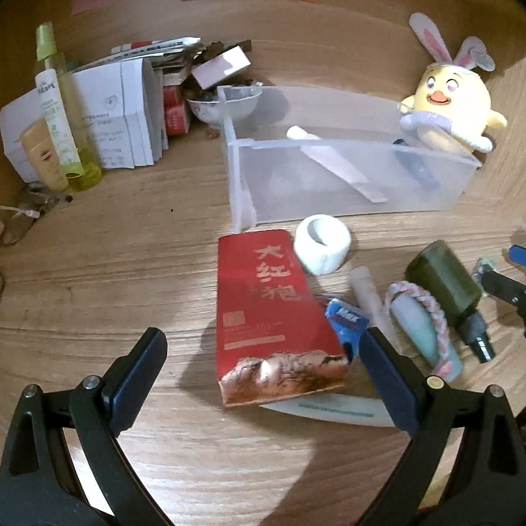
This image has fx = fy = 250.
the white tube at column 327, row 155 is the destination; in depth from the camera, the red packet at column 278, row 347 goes farther
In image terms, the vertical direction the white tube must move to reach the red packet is down.
